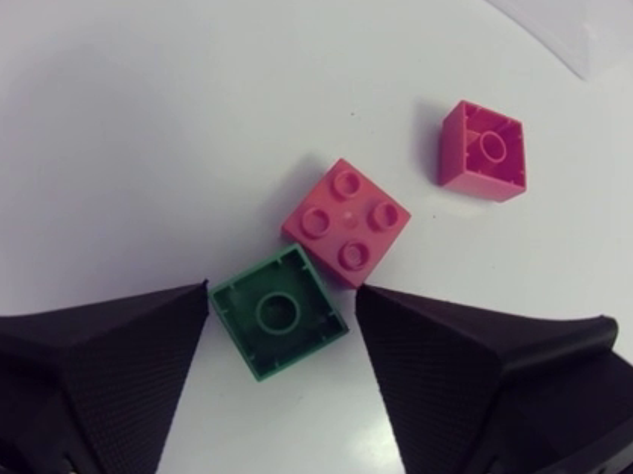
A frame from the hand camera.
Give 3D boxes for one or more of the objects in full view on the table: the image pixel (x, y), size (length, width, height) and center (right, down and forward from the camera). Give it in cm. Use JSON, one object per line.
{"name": "pink toy block", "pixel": [480, 149], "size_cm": [3.7, 3.7, 2.4], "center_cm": [6.9, -3.2, 12.9]}

